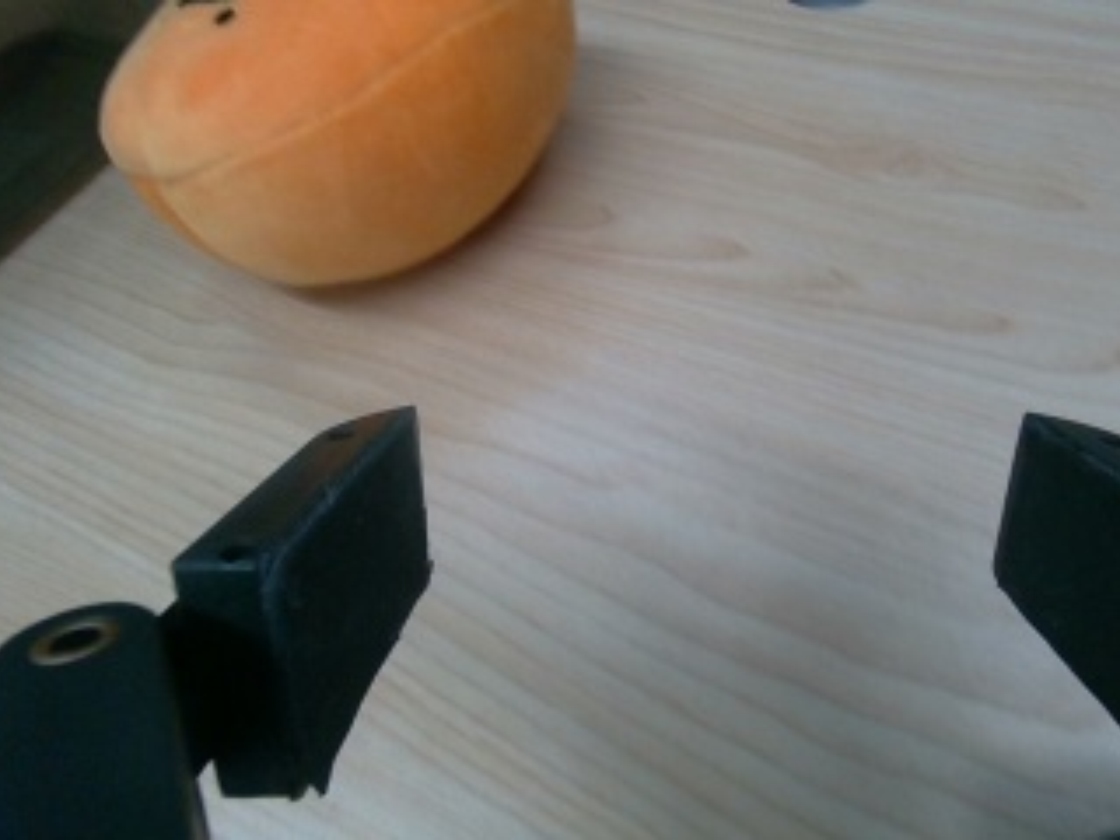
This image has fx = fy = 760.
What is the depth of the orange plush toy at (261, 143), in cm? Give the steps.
Real size ≈ 12.1 cm
Opposite edges: (106, 143), (544, 143)
Size in the image = 544 - 106 = 438 px
Depth = focal length · real size / size in the image = 760 · 12.1 / 438 = 21.0 cm
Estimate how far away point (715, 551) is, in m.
0.201
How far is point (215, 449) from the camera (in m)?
0.235
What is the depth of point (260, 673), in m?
0.066
